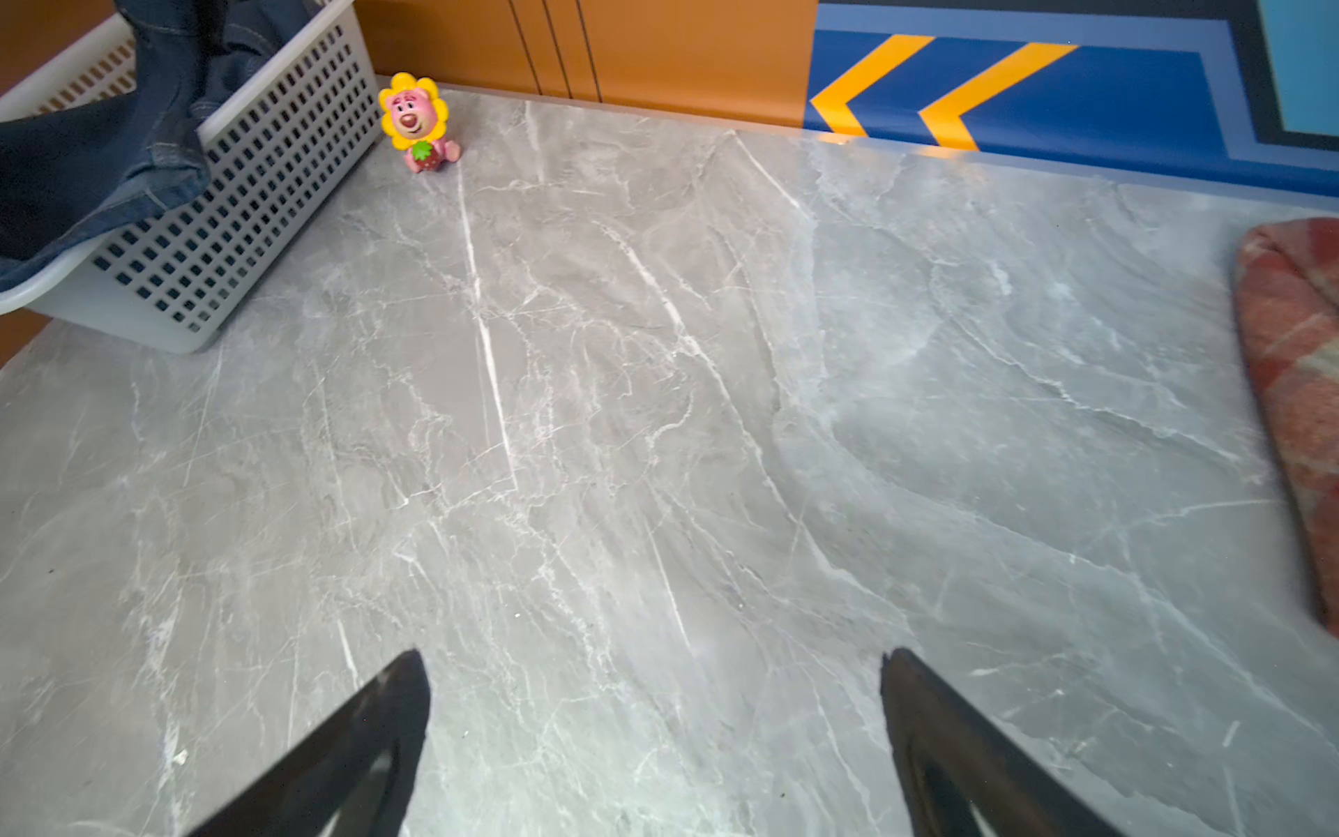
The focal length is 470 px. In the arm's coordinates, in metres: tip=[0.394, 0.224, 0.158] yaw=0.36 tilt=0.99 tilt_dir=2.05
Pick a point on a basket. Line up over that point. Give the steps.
Basket: pixel (150, 283)
Spot straight below the gripper: (700, 681)
Gap right in the picture ≈ -0.352 m
Gap up in the picture ≈ 0.220 m
Picture right, in the arm's axes = (cos(yaw), sin(yaw)) = (cos(0.36), sin(0.36)) = (0.936, 0.352)
Picture up, in the arm's axes = (-sin(yaw), cos(yaw)) = (-0.352, 0.936)
Move = gap right × picture right + gap up × picture up = -0.352 × (0.936, 0.352) + 0.220 × (-0.352, 0.936) = (-0.407, 0.082) m
Target = tip + move = (0.394, 0.224) + (-0.407, 0.082) = (-0.013, 0.306) m
Distance to move = √((-0.407)² + 0.082²) = 0.415 m
Lined up before the move (within 0.02 m)? 0.415 ≥ 0.02, so no
